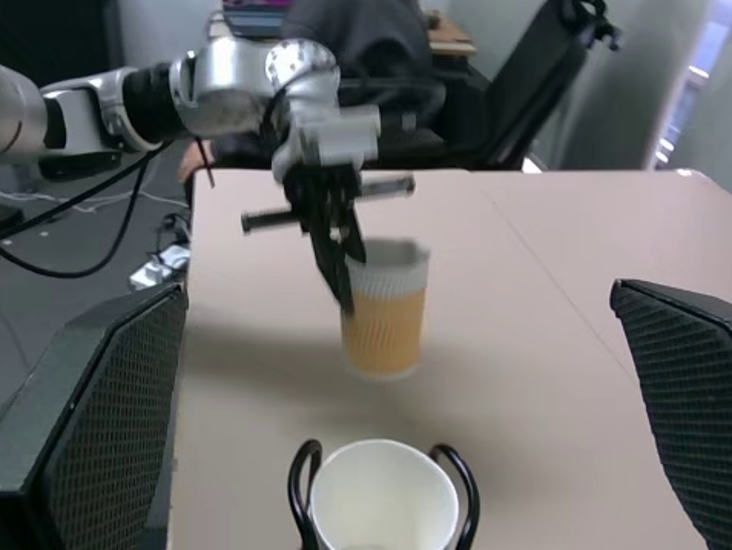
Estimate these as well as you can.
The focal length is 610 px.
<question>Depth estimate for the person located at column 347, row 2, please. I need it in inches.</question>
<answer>approx. 46.8 in</answer>
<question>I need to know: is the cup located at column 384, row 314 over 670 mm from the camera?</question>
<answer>no</answer>
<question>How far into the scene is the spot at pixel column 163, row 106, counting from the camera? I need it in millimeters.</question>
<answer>approx. 428 mm</answer>
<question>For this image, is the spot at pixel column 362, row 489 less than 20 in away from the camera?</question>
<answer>yes</answer>
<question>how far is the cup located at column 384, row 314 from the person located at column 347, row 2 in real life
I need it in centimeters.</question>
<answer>approx. 95.6 cm</answer>
